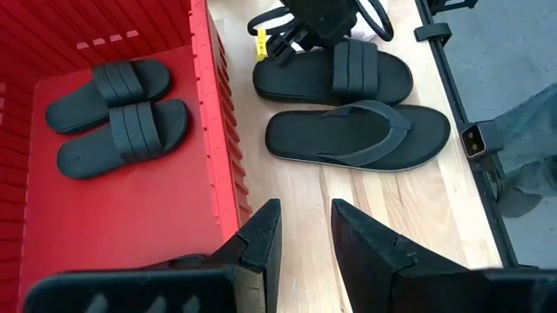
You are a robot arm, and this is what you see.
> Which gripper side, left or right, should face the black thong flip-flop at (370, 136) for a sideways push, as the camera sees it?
right
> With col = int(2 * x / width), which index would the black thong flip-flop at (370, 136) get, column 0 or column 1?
column 1
